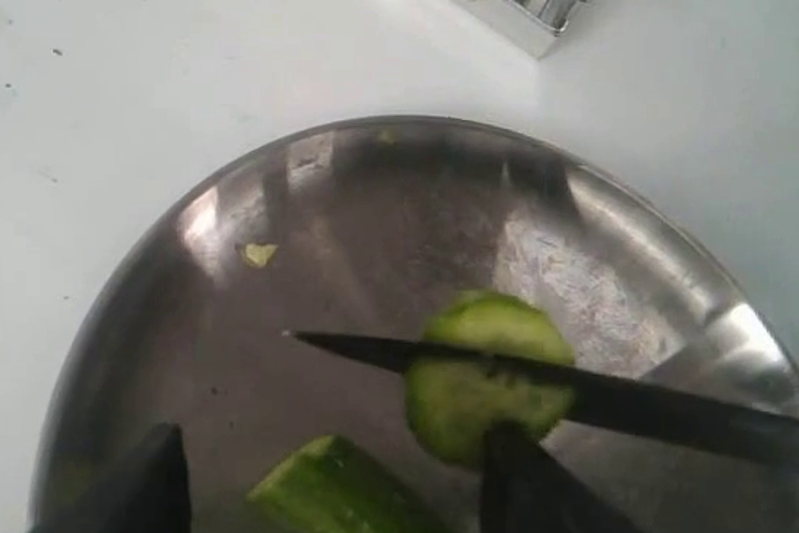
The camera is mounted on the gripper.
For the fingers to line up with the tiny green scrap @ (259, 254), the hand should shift 0.023 m left.
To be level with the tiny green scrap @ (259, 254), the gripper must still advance 0.111 m.
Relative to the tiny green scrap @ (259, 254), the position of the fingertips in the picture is lower.
